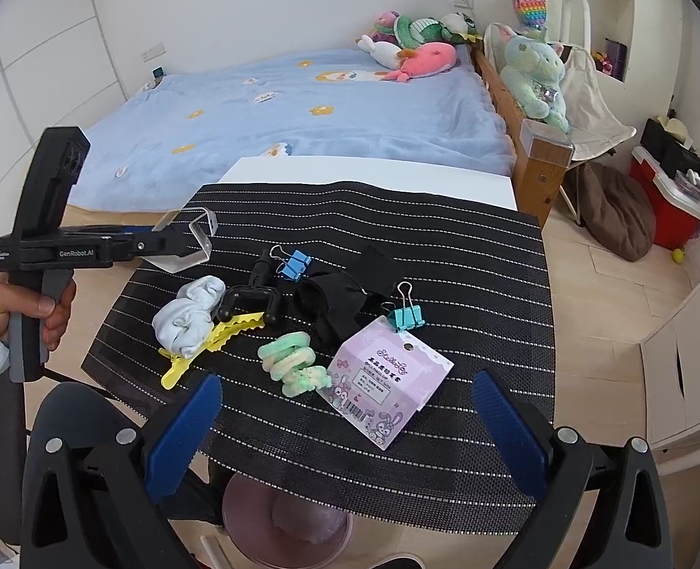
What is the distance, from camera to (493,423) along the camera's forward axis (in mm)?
87

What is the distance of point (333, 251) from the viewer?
0.270 metres

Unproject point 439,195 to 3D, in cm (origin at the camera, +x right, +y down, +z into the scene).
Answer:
(9.8, -9.7, 30.9)

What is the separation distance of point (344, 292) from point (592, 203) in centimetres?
116.1

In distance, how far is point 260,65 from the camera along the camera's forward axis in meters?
1.168

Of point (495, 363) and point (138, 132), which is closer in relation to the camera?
point (495, 363)

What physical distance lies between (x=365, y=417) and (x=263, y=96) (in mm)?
1034

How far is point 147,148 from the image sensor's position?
704 mm

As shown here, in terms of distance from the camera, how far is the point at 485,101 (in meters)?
0.549

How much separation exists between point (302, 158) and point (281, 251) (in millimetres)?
185

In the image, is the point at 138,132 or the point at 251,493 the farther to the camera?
the point at 138,132

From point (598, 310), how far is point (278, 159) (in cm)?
96.3

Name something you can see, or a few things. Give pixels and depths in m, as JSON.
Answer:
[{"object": "bed", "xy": [296, 103], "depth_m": 0.751}, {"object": "white sock", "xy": [189, 314], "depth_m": 0.203}, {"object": "pink bin", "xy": [286, 529], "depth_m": 0.436}, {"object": "black clip", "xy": [252, 294], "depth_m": 0.231}, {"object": "purple packaging card", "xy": [387, 387], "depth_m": 0.173}, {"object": "yellow hair clip", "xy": [213, 343], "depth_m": 0.220}]

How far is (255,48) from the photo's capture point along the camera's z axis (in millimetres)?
1195

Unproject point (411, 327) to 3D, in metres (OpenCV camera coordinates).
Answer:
(0.044, 0.030, 0.210)

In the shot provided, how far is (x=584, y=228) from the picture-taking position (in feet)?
2.962

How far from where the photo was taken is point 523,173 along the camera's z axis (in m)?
0.333
